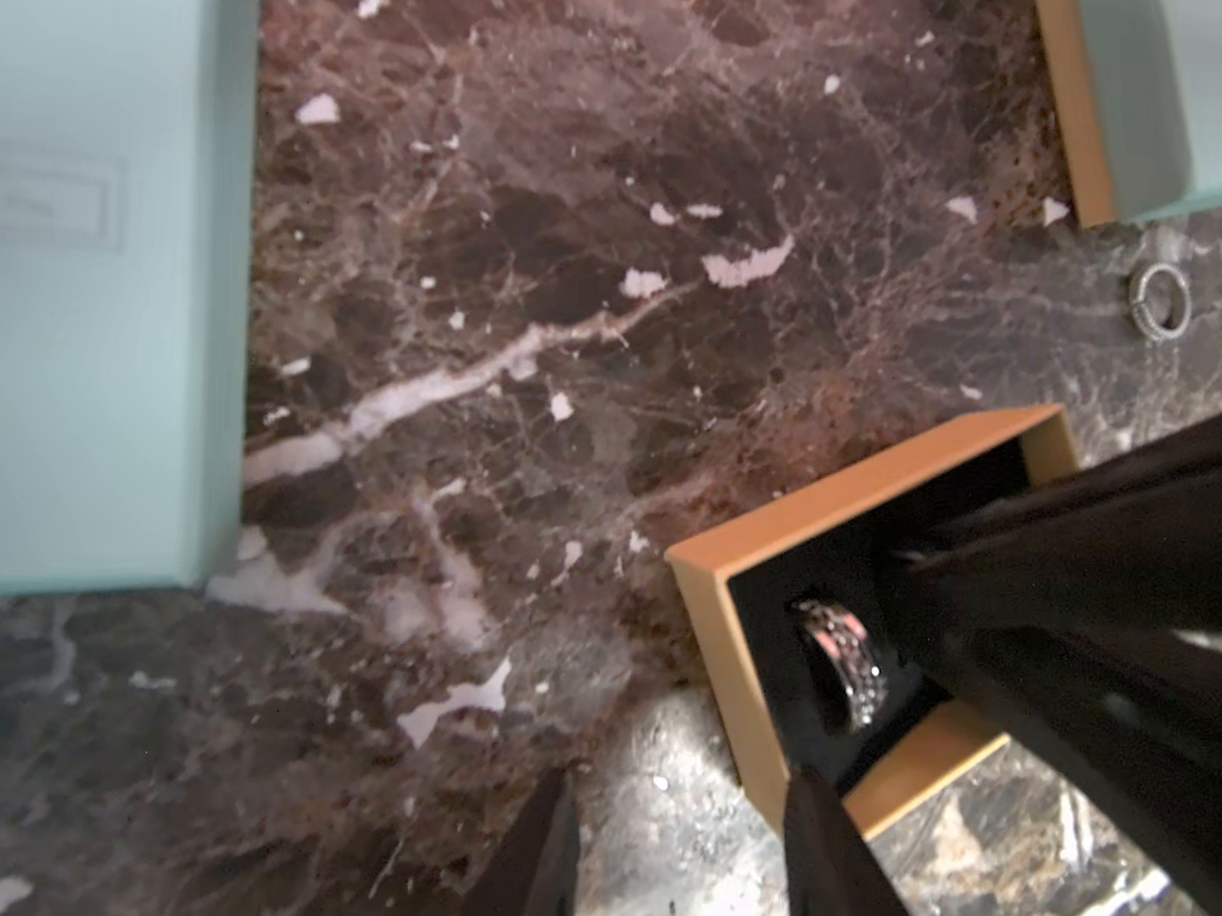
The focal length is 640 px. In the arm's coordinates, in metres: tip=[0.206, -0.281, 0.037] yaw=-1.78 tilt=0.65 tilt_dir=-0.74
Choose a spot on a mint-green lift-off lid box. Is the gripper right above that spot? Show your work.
Mint-green lift-off lid box: pixel (20, 30)
Spot straight below the gripper: (627, 740)
Offset right in the image ≈ -0.079 m
Offset up in the image ≈ 0.091 m
Image right, in the arm's axes = (cos(yaw), sin(yaw)) = (cos(-1.78), sin(-1.78)) = (-0.208, -0.978)
Image up, in the arm's axes = (-sin(yaw), cos(yaw)) = (0.978, -0.208)
Move = offset right * image right + offset up * image up = -0.079 * (-0.208, -0.978) + 0.091 * (0.978, -0.208) = (0.105, 0.058) m
Target = tip + move = (0.206, -0.281) + (0.105, 0.058) = (0.311, -0.223) m
Length of the move = sqrt(0.105^2 + 0.058^2) = 0.120 m
Lined up (within 0.02 m)? 0.120 >= 0.02, so no
